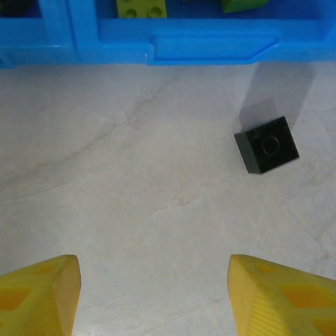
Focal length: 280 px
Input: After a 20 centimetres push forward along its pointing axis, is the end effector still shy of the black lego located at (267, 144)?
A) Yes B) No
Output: B
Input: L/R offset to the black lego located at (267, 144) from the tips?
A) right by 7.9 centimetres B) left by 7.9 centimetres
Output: A
